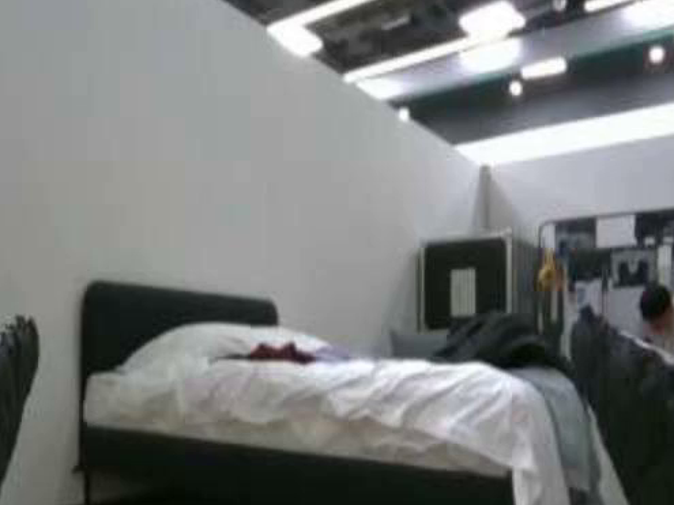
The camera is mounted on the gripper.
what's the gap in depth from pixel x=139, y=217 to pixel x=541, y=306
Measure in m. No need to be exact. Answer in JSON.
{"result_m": 2.2}

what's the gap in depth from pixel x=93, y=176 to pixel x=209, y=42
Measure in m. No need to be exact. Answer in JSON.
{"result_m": 0.7}

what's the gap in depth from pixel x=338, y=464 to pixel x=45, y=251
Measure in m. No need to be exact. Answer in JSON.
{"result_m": 0.6}

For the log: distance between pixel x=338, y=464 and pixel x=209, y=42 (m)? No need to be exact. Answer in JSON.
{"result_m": 2.2}

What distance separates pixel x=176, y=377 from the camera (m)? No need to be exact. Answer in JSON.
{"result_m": 2.5}

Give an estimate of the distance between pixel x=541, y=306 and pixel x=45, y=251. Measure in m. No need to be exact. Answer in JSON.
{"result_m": 3.9}

